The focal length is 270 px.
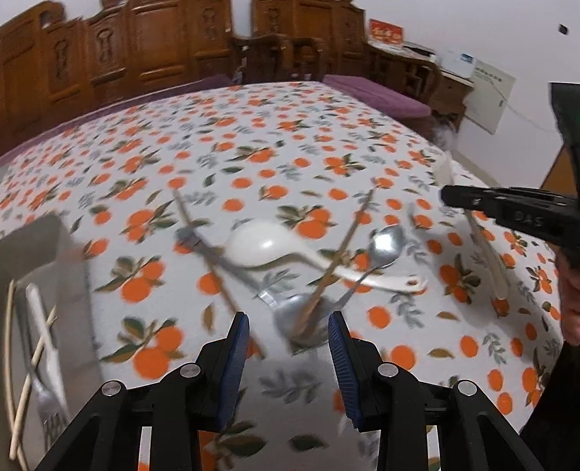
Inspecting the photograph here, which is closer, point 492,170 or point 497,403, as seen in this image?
point 497,403

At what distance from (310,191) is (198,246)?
13.8 centimetres

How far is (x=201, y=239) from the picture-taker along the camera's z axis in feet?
0.770

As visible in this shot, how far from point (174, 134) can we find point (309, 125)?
8.91 inches

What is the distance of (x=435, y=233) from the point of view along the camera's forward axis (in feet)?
0.885

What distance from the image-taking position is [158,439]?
0.046 metres

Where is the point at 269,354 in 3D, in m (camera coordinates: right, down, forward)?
(-0.014, 0.079, 0.168)

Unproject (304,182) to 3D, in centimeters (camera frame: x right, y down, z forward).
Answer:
(1.6, -6.1, 30.9)

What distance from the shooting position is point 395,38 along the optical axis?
1311 mm

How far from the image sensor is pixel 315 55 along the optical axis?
0.738 meters

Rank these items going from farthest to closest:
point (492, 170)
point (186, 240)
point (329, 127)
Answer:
point (492, 170), point (329, 127), point (186, 240)

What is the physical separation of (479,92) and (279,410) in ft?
6.307

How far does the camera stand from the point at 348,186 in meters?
0.312

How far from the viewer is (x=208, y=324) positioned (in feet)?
0.587

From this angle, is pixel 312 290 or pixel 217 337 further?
pixel 312 290

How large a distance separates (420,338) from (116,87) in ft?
4.354

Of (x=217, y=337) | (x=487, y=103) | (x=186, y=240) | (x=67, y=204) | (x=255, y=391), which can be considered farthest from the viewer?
(x=487, y=103)

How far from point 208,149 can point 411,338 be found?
0.333m

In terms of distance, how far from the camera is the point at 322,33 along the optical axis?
1.177m

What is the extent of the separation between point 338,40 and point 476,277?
60.13 inches

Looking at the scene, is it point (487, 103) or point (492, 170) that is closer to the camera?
point (487, 103)

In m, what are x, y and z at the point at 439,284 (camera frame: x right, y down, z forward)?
(0.138, 0.043, 0.221)

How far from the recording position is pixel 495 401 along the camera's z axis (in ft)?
0.454
